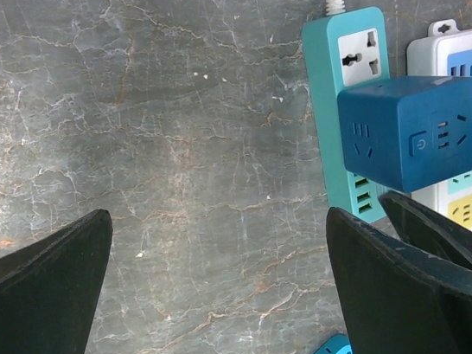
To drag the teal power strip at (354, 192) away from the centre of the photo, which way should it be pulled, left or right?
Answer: Right.
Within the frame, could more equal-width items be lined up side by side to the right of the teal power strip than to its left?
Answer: No.
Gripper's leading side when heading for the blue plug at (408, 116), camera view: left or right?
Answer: Right.
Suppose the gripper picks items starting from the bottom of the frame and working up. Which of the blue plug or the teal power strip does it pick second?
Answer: The blue plug.
